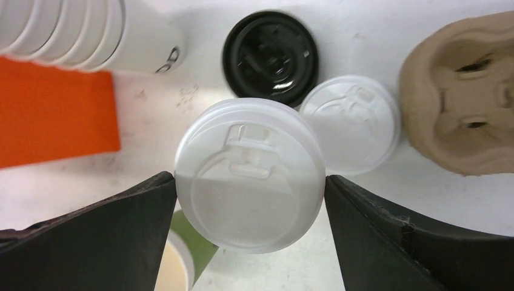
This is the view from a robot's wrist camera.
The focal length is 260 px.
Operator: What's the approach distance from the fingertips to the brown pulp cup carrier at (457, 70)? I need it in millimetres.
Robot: 99 mm
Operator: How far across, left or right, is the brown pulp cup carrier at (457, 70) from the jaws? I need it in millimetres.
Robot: 167 mm to the right
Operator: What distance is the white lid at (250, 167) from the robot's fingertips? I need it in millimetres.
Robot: 20 mm
